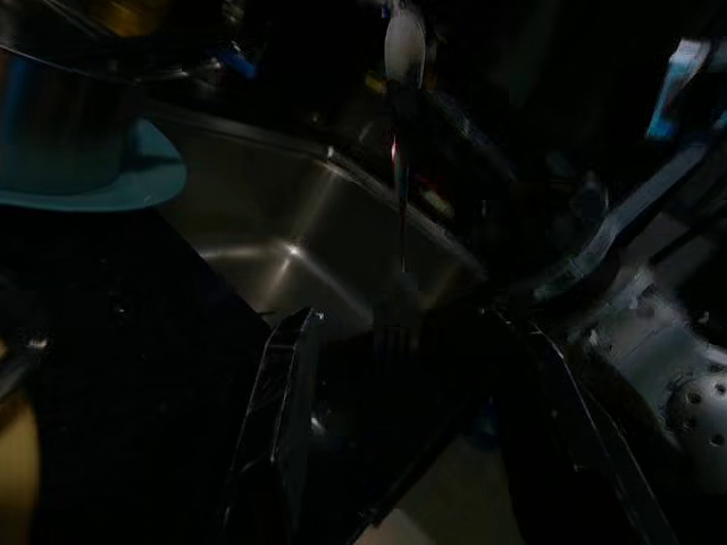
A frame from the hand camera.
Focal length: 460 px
(1) Which has more distance from the camera: the spot at (601, 324) or the spot at (140, 191)?
Solution: For the spot at (140, 191) versus the spot at (601, 324), the deeper object is the spot at (140, 191).
(2) At what distance from the camera does the spot at (651, 299) appear?
Solution: The spot at (651, 299) sits 205 millimeters from the camera.
(3) What distance is the spot at (278, 252) from the camera at?
Solution: The spot at (278, 252) sits 776 millimeters from the camera.
